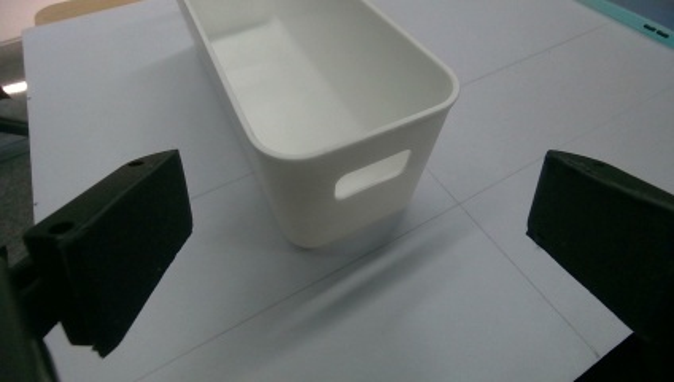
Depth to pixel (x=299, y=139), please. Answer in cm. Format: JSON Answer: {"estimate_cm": 26.2}
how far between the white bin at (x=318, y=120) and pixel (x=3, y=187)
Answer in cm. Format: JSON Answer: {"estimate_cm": 129.7}
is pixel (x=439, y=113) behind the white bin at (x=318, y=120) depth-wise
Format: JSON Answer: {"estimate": false}
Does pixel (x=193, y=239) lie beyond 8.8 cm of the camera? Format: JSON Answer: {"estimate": true}
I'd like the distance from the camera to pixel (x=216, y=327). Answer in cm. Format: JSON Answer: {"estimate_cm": 18.5}
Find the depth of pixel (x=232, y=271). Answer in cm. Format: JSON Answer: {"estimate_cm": 20.3}
